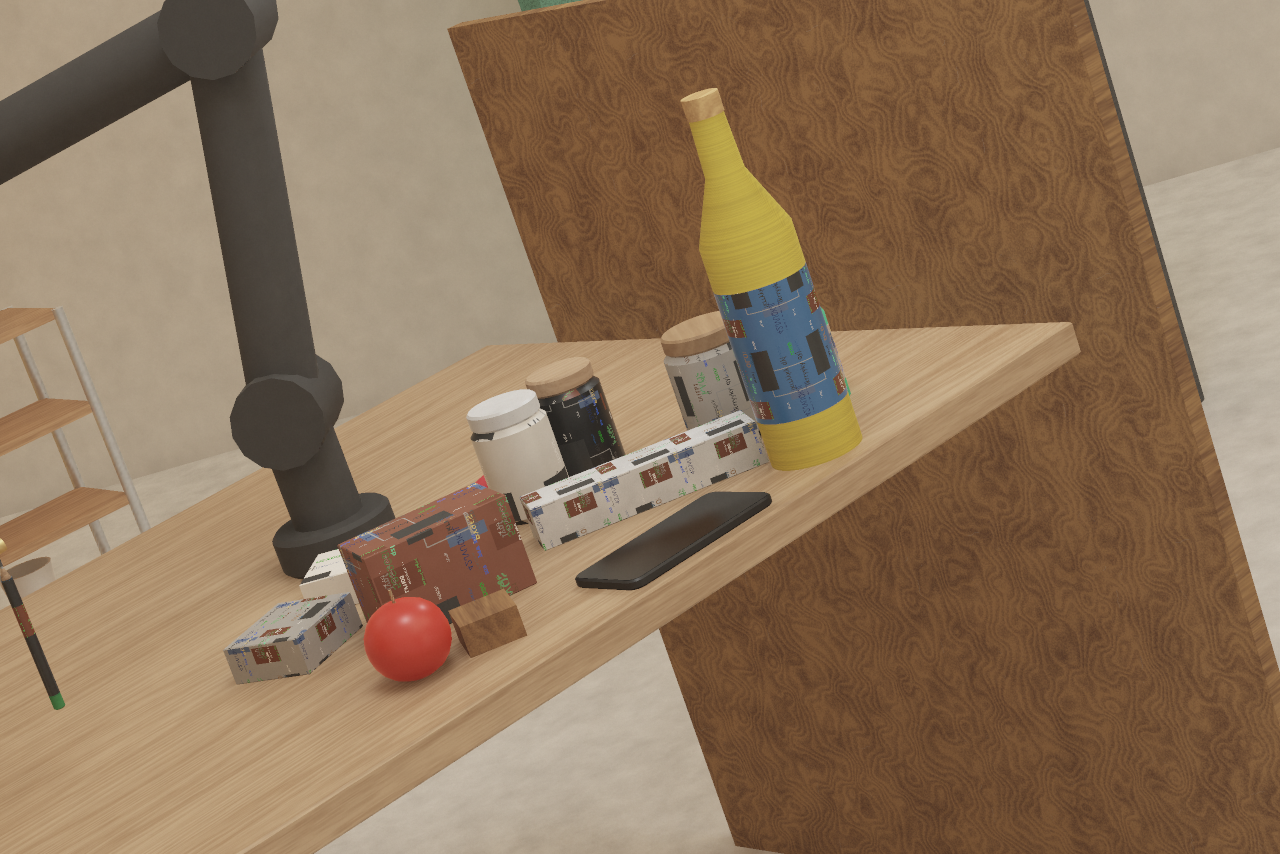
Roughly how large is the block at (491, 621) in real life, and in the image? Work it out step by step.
Real span: about 4.7 cm
Edge pixels: (457, 635), (517, 611)
Apparent span = sqrt((517 - 457)^2 + (635 - 611)^2) = 65 px
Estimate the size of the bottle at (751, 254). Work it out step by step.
Real span: about 30.6 cm
Edge pixels: (697, 92), (821, 463)
Apparent span = sqrt((821 - 697)^2 + (463 - 92)^2) = 391 px
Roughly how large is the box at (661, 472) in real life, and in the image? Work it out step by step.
Real span: about 19.7 cm
Edge pixels: (530, 524), (759, 434)
Apparent span = sqrt((759 - 530)^2 + (524 - 434)^2) = 246 px
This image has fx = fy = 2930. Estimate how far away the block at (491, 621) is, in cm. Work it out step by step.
Distance = focal length * real span / apparent span = 2930 * 4.7 / 65 = 211.9 cm
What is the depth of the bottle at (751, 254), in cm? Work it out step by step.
Distance = focal length * real span / apparent span = 2930 * 30.6 / 391 = 229.3 cm
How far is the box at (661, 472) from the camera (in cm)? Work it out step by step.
Distance = focal length * real span / apparent span = 2930 * 19.7 / 246 = 234.6 cm
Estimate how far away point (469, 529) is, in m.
2.22
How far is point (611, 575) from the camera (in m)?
2.18
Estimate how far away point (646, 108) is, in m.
2.86
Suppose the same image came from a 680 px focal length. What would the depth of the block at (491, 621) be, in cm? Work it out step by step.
Distance = focal length * real span / apparent span = 680 * 4.7 / 65 = 49.2 cm
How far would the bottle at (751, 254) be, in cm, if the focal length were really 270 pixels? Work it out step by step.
Distance = focal length * real span / apparent span = 270 * 30.6 / 391 = 21.1 cm
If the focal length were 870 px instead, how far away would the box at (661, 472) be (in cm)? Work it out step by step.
Distance = focal length * real span / apparent span = 870 * 19.7 / 246 = 69.7 cm
